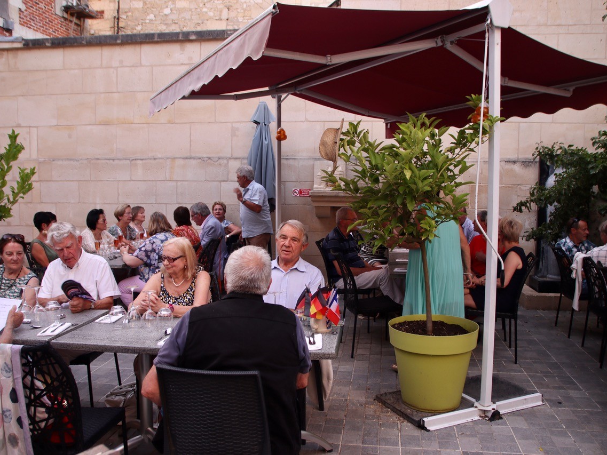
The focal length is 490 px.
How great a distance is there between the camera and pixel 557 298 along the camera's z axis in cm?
621

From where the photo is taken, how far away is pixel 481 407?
3.23 meters

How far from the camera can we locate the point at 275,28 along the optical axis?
288 centimetres

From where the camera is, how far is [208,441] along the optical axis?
1929 millimetres

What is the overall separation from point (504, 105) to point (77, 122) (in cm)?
628

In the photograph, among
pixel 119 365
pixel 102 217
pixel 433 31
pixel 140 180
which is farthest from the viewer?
pixel 140 180

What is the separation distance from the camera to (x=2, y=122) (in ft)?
26.1

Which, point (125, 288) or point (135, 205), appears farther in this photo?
point (135, 205)

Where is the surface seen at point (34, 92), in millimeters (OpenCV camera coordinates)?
(-4289, -2157, 7831)

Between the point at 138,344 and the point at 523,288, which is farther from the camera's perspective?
the point at 523,288

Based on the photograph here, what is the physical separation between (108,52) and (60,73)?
0.89 m

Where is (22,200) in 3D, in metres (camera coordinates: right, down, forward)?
(-4.53, -0.43, 7.91)

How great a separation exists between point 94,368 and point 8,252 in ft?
4.22

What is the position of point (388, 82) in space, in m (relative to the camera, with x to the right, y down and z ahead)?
(0.83, -1.42, 4.78)

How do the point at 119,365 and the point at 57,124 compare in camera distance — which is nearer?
the point at 119,365

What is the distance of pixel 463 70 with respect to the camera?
4347mm

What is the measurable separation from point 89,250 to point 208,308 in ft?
13.6

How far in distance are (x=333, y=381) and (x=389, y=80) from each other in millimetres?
2834

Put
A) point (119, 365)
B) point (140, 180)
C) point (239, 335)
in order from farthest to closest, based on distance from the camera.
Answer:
point (140, 180), point (119, 365), point (239, 335)

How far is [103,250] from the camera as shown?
5.76 meters

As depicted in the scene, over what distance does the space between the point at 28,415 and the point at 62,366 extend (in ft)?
0.98

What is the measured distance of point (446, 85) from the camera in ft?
16.0

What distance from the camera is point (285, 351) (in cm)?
197
